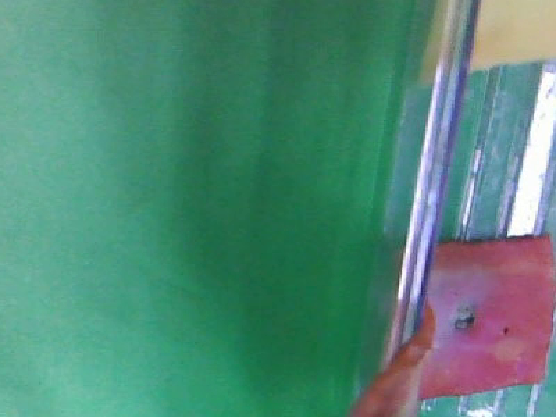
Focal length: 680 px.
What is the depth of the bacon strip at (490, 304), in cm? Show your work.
Physical span ≈ 4.5 cm
Endpoints: (484, 393), (496, 239)
Apparent span = √((496 − 484)² + (393 − 239)²) = 154 px
Depth = focal length × physical span ÷ apparent span = 680 × 4.5 ÷ 154 = 19.9 cm
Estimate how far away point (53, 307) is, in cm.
16.8
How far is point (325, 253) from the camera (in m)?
0.179
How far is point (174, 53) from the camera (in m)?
0.158
